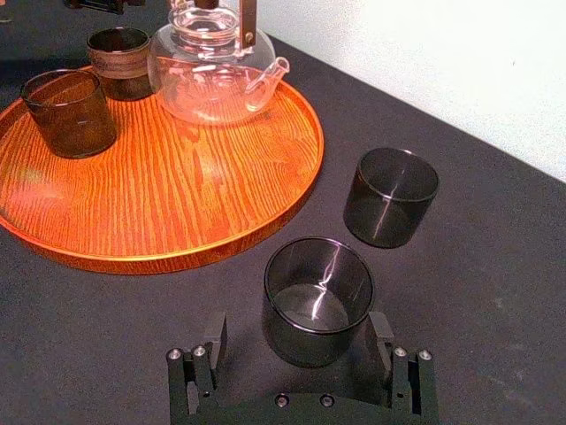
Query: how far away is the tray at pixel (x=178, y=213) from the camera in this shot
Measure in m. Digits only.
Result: 0.30
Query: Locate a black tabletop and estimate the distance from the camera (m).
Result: (x=495, y=293), 0.27 m
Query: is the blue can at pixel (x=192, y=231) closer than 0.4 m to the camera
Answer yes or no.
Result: not in the image
